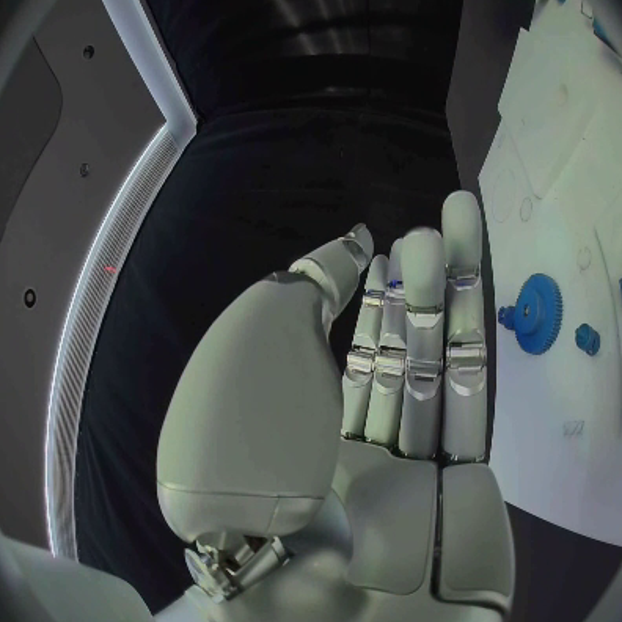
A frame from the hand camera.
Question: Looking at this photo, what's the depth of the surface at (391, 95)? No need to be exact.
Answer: ~894 mm

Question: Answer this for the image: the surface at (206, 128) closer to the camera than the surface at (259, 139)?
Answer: No

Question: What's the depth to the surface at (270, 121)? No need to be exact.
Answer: ~1049 mm

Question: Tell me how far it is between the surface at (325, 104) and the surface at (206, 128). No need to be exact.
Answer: ~915 mm

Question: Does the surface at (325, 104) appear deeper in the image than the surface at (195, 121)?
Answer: No

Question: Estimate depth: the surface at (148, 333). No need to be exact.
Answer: ~834 mm

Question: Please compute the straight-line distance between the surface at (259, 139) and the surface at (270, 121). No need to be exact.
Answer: ~133 mm

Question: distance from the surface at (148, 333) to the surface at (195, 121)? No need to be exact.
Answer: ~1337 mm

